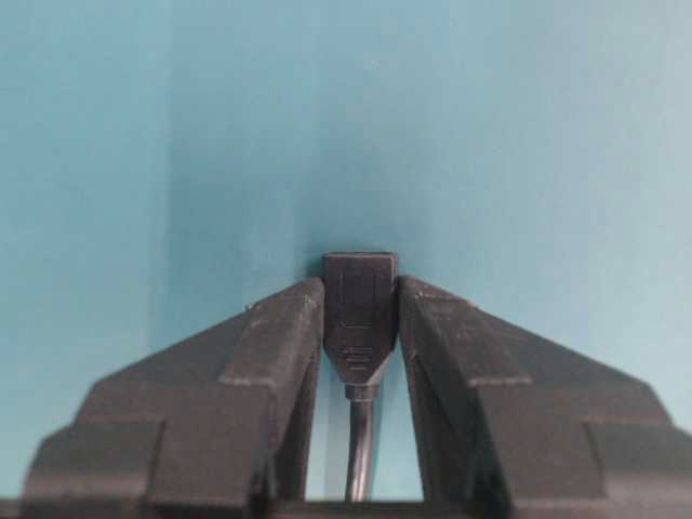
Does the gap between the lens and the surface at <187, 364> exceed 5.9 cm? True or false?

true

Which is the more distant of the all-black socket near <359, 308> and the surface at <65, 470>?

the all-black socket near <359, 308>

what depth is the surface at <513, 345> at

9.7 cm

